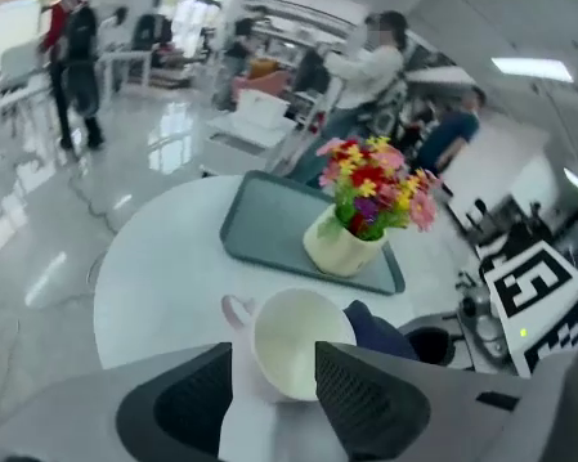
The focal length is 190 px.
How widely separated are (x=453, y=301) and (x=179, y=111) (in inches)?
158.49

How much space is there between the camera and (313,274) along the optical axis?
27.5cm

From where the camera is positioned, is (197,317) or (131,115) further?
(131,115)

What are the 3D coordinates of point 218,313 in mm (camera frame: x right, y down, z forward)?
(-78, 91, 196)

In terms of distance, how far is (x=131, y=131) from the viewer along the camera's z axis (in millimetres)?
1549

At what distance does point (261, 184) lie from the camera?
40.2 cm

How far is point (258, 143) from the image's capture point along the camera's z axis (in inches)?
47.68

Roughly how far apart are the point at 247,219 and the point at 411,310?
0.331m

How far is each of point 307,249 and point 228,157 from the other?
47.55 inches

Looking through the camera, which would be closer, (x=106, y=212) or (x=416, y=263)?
(x=106, y=212)

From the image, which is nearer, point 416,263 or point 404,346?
point 404,346

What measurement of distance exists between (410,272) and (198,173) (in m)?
2.087

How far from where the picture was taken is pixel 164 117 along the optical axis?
1.943 m

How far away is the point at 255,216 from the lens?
0.326 metres

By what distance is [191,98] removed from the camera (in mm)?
2652

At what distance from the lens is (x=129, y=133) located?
152.6 centimetres

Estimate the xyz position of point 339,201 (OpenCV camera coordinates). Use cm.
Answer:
(6.6, -3.9, 25.5)

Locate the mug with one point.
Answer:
[294,335]
